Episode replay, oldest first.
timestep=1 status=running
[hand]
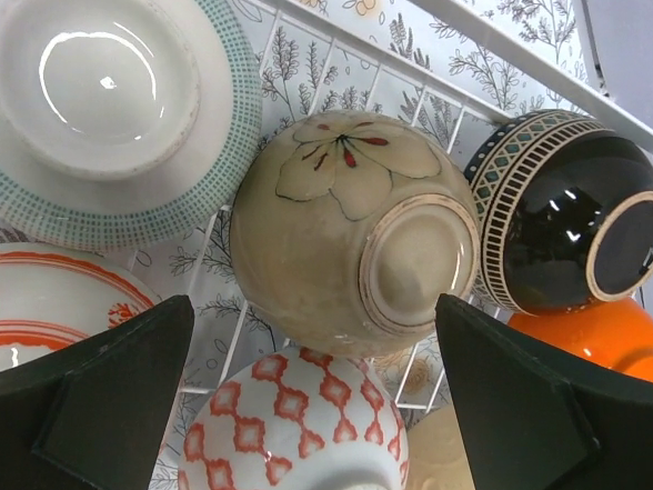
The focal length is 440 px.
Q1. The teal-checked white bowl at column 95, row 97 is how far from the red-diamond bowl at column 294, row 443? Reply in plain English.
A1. The teal-checked white bowl at column 95, row 97 lies at a distance from the red-diamond bowl at column 294, row 443 of about 0.137 meters.

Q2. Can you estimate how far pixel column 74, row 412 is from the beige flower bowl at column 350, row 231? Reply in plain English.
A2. The estimated distance from pixel column 74, row 412 to the beige flower bowl at column 350, row 231 is 0.098 meters.

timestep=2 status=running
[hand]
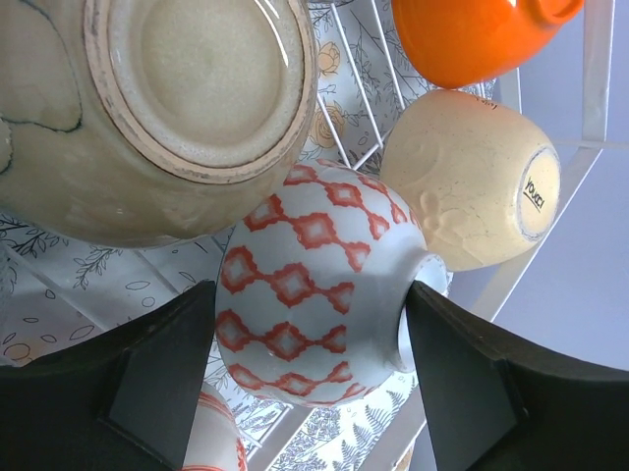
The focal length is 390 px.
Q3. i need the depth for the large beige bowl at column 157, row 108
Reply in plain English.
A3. The large beige bowl at column 157, row 108 lies at roughly 0.078 meters from the camera.

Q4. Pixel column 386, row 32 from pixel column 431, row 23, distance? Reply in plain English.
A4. The distance separating pixel column 386, row 32 and pixel column 431, row 23 is roughly 0.095 meters.

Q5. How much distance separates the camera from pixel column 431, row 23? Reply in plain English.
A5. Seen from the camera, pixel column 431, row 23 lies at a depth of 0.170 meters.

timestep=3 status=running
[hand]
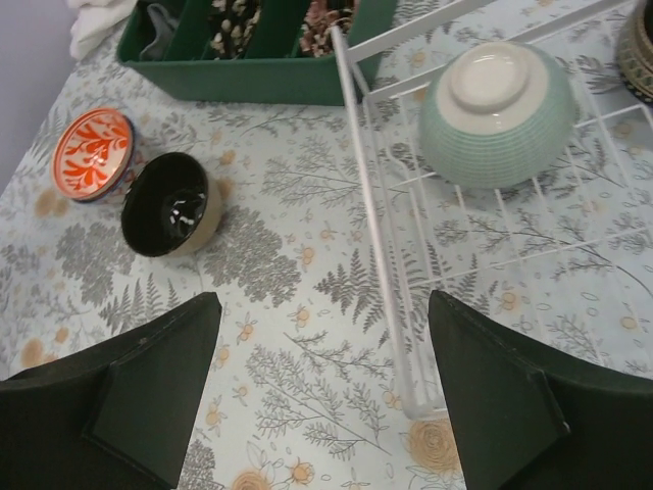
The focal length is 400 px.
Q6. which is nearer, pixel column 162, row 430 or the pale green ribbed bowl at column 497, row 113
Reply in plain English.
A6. The nearer to the camera, of pixel column 162, row 430 and the pale green ribbed bowl at column 497, row 113, is pixel column 162, row 430.

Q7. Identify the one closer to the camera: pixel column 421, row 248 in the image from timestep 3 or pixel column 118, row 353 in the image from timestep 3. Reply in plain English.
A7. Of pixel column 421, row 248 in the image from timestep 3 and pixel column 118, row 353 in the image from timestep 3, nearest the camera position is pixel column 118, row 353 in the image from timestep 3.

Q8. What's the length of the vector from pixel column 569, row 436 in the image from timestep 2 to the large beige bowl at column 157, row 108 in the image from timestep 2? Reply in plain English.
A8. distance from pixel column 569, row 436 in the image from timestep 2 to the large beige bowl at column 157, row 108 in the image from timestep 2 is roughly 0.092 meters

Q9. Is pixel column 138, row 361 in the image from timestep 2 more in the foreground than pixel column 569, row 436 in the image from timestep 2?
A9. No.

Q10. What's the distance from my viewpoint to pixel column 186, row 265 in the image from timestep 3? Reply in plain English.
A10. The camera's distance to pixel column 186, row 265 in the image from timestep 3 comes out to 0.445 meters.

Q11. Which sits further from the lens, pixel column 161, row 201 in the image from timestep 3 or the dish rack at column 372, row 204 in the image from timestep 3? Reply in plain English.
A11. Comparing how far the dish rack at column 372, row 204 in the image from timestep 3 and pixel column 161, row 201 in the image from timestep 3 are from the camera, the farther is pixel column 161, row 201 in the image from timestep 3.

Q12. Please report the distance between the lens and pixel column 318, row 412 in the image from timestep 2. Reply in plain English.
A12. As far as I can tell, pixel column 318, row 412 in the image from timestep 2 is 0.315 meters from the camera.

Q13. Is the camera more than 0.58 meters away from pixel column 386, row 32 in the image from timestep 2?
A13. No.

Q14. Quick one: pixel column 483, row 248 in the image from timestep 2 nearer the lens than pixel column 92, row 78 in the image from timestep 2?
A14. No.

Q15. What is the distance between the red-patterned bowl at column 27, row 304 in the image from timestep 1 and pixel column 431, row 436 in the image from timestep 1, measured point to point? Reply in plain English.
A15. The distance of the red-patterned bowl at column 27, row 304 in the image from timestep 1 from pixel column 431, row 436 in the image from timestep 1 is about 0.203 meters.

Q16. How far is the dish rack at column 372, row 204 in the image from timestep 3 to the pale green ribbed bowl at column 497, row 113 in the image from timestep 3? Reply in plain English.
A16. The straight-line distance between the dish rack at column 372, row 204 in the image from timestep 3 and the pale green ribbed bowl at column 497, row 113 in the image from timestep 3 is 0.112 meters.

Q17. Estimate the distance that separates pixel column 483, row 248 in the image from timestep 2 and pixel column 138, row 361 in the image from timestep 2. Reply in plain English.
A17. The vector from pixel column 483, row 248 in the image from timestep 2 to pixel column 138, row 361 in the image from timestep 2 has a length of 0.160 meters.

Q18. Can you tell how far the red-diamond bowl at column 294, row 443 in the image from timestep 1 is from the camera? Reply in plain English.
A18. The camera is separated from the red-diamond bowl at column 294, row 443 in the image from timestep 1 by 0.169 meters.

